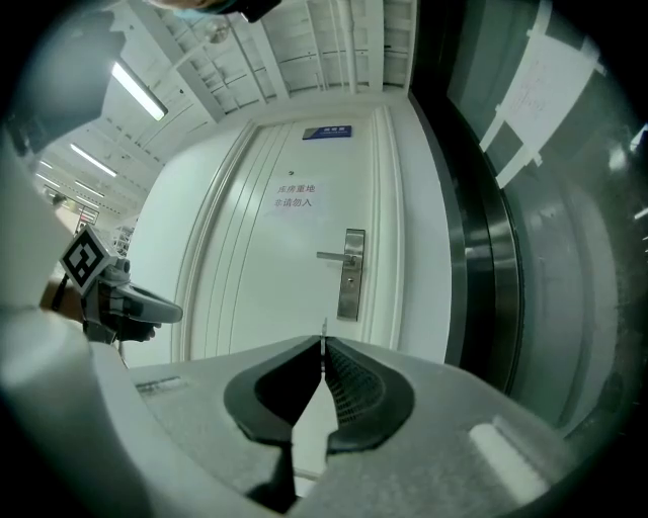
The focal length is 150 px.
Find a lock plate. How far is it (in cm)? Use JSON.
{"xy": [352, 272], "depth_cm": 52.7}
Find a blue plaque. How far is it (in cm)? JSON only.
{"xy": [328, 132], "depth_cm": 75.7}
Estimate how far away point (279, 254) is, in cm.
60.5
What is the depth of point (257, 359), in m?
0.069
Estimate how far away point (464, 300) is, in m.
0.350
